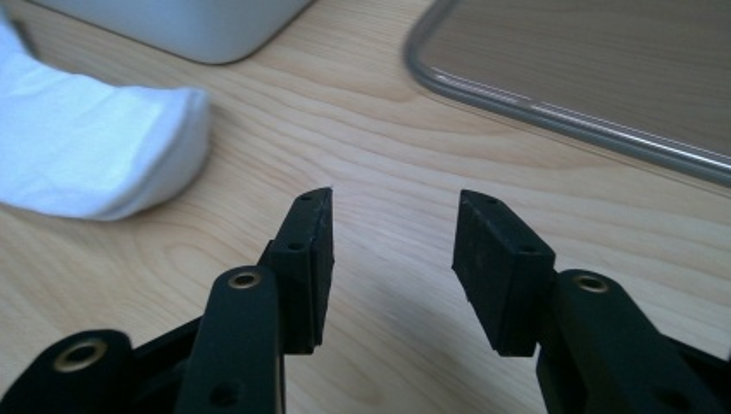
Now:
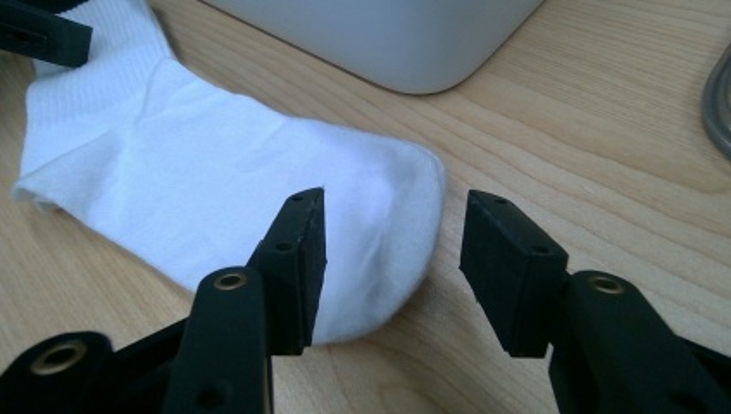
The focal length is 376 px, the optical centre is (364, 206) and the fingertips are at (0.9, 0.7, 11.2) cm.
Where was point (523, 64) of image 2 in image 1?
[300, 36]
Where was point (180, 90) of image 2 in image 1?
[26, 75]
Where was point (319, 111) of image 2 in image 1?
[148, 84]
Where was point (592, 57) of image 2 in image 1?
[347, 27]
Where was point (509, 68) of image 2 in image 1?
[290, 39]
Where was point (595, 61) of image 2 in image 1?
[349, 29]
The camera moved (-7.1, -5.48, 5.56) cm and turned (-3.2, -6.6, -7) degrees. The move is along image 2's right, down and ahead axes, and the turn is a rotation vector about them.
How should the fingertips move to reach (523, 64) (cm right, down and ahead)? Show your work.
Match in image 1: (300, 36)
Lens distortion: small
With the camera's turn undone = (300, 36) rotated by (3.2, 6.6, 7) degrees = (365, 8)
Shift in x = 365 - 523 = -158 px
Pixels from centre = 365 - 364 = 1 px
Depth = (focal length * move right - pixels from centre * move ahead) / shift = (376 * (-7.1) - 1 * 5.56) / (-158) = (-2669.6 - 5.56) / (-158) = -2675.16 / (-158) = 16.9 cm
Right of the camera = (x - centre x) * depth / focal length = (523 - 364) * 16.9 / 376 = 7.1 cm
Down from the camera = (y - centre y) * depth / focal length = (64 - 206) * 16.9 / 376 = -6.4 cm
From the fingertips = (right, down, depth) - fingertips = (7.1, -6.4, 16.9) - (0.9, 0.7, 11.2) = (6.2, -7.1, 5.7) cm
Between the fingers? no
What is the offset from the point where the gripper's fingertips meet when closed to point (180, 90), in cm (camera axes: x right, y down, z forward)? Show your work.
Match in image 1: (26, 75)
Lens distortion: small
With the camera's turn undone = (26, 75) rotated by (3.2, 6.6, 7) degrees = (108, 28)
Shift in x = 108 - 180 = -72 px
Pixels from centre = 108 - 364 = -256 px
Depth = (focal length * move right - pixels from centre * move ahead) / shift = (376 * (-7.1) - (-256) * 5.56) / (-72) = (-2669.6 - (-1423.36)) / (-72) = -1246.24 / (-72) = 17.3 cm
Right of the camera = (x - centre x) * depth / focal length = (180 - 364) * 17.3 / 376 = -8.5 cm
Down from the camera = (y - centre y) * depth / focal length = (90 - 206) * 17.3 / 376 = -5.3 cm
From the fingertips = (right, down, depth) - fingertips = (-8.5, -5.3, 17.3) - (0.9, 0.7, 11.2) = (-9.4, -6.0, 6.1) cm
Between the fingers? no
